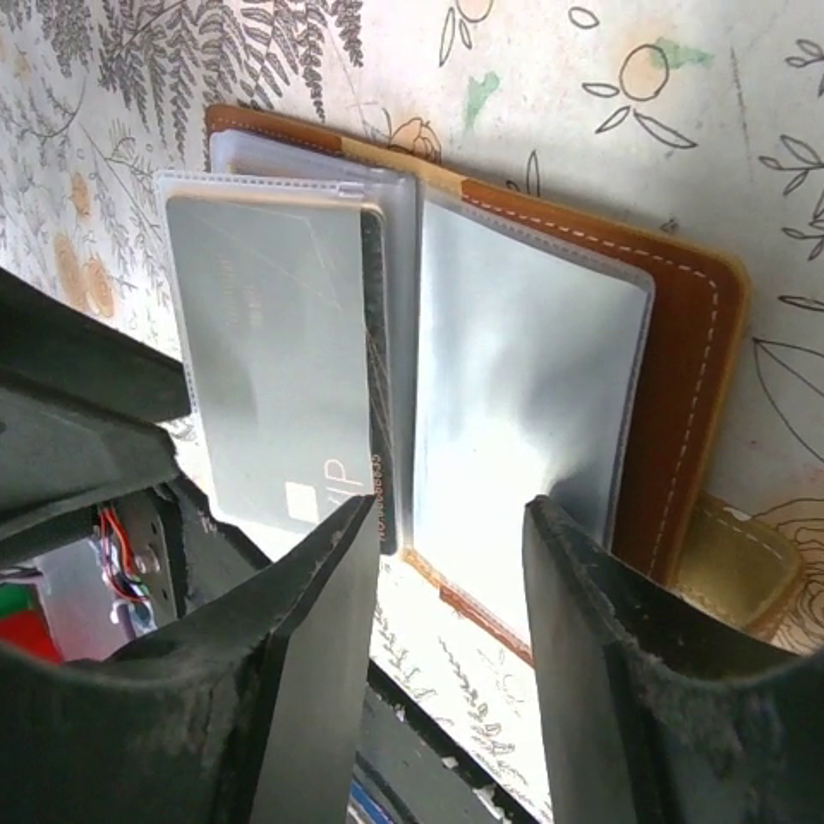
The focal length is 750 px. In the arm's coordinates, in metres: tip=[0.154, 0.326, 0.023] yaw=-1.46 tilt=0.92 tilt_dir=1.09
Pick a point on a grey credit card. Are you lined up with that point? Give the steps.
Grey credit card: pixel (277, 253)
Going straight down, the gripper lands at: (501, 487)
Offset right in the picture ≈ -0.047 m
Offset up in the picture ≈ 0.046 m
Picture right, in the arm's axes = (cos(yaw), sin(yaw)) = (cos(-1.46), sin(-1.46)) = (0.111, -0.994)
Picture up, in the arm's axes = (-sin(yaw), cos(yaw)) = (0.994, 0.111)
Move = offset right · picture right + offset up · picture up = -0.047 · (0.111, -0.994) + 0.046 · (0.994, 0.111) = (0.041, 0.052) m
Goal = tip + move = (0.154, 0.326) + (0.041, 0.052) = (0.195, 0.378) m
Distance to move = √(0.041² + 0.052²) = 0.066 m
Lined up (within 0.02 m)? 0.066 ≥ 0.02, so no
